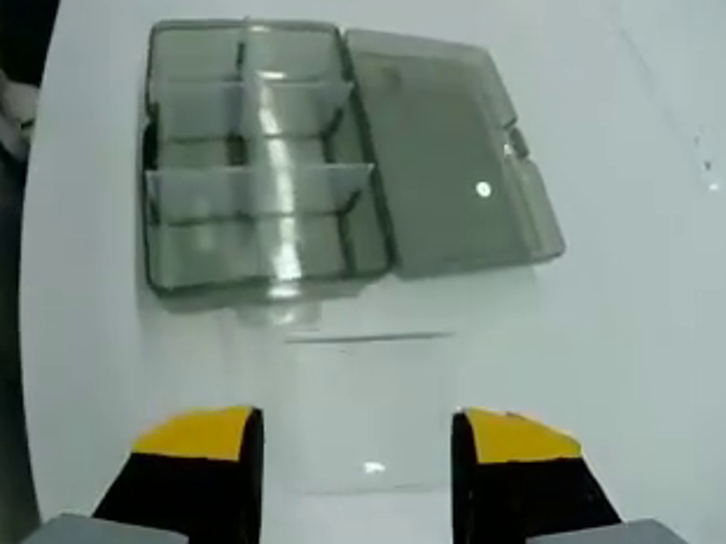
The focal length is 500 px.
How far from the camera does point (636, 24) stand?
48.7 cm

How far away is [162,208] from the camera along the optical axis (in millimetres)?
240

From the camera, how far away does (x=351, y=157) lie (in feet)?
0.91

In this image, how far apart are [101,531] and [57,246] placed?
0.717 ft

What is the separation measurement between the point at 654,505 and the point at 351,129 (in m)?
0.33

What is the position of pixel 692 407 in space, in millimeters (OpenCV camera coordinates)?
(256, 118, 318)

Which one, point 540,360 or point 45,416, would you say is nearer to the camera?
point 45,416

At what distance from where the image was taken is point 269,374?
24.8 cm

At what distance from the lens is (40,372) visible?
0.692 feet

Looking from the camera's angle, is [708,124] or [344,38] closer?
[344,38]

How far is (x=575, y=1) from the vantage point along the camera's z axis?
1.510ft

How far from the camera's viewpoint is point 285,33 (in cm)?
27.2

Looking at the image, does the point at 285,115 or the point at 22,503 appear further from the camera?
the point at 285,115

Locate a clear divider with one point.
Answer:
[370,374]

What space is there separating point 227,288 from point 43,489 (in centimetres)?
14.6

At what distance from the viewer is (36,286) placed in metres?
0.22

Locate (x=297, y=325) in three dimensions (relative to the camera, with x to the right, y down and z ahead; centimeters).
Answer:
(-3.4, 2.9, 26.1)

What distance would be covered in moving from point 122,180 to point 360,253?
0.14m
